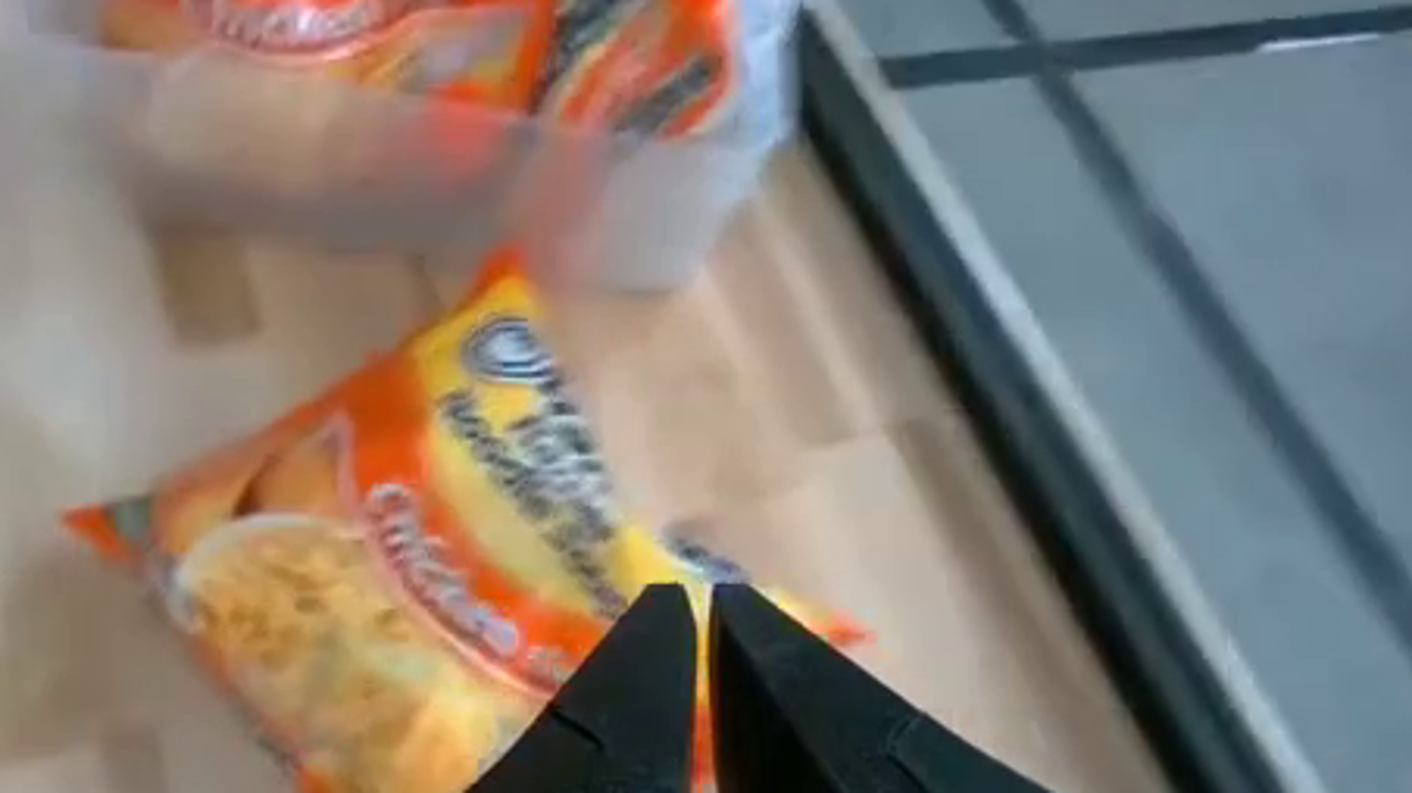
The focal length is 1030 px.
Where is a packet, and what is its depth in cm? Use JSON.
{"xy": [395, 560], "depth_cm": 22.0}
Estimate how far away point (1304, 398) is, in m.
1.495
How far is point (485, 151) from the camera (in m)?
0.260
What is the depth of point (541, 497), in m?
0.228
